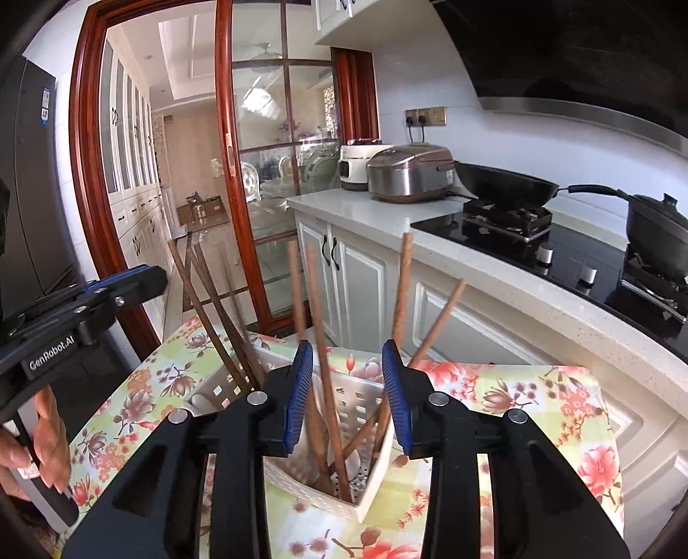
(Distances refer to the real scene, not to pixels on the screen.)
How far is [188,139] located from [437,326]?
19.553ft

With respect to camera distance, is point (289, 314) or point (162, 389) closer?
point (162, 389)

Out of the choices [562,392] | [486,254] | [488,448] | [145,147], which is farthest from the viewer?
[145,147]

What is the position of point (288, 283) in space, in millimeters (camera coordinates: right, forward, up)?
(-350, 1598, 7)

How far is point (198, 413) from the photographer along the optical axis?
16.5 centimetres

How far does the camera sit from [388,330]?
0.832 metres

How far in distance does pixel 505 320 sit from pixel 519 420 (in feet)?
1.440

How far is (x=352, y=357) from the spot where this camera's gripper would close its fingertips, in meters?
0.287

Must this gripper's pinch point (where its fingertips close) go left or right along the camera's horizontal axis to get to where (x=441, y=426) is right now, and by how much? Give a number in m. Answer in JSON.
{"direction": "right", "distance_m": 0.028}

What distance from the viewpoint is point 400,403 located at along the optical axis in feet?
0.276

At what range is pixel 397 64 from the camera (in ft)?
3.323

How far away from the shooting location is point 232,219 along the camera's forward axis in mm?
1253

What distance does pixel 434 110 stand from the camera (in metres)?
0.969

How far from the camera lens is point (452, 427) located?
65mm

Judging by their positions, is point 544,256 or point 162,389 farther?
point 544,256

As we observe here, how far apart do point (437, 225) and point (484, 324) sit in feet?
0.941

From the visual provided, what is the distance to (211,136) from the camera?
4.456 metres

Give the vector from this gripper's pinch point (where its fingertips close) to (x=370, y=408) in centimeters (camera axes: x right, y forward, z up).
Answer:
(1.8, 5.9, -5.9)

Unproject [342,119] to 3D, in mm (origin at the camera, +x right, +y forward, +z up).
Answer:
(-18, 1304, 938)

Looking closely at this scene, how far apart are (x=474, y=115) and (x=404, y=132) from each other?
1.430 feet

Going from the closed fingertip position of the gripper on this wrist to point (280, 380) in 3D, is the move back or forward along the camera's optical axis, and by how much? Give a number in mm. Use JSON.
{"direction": "back", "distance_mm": 35}

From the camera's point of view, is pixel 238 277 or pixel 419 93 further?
pixel 238 277

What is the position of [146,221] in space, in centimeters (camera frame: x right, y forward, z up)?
(-176.9, 181.8, 55.8)

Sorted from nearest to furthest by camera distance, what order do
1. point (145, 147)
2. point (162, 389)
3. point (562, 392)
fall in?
1. point (562, 392)
2. point (162, 389)
3. point (145, 147)

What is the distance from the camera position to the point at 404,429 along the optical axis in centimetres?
7.4

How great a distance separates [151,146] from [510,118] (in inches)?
141.50

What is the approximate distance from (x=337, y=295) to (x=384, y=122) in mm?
996
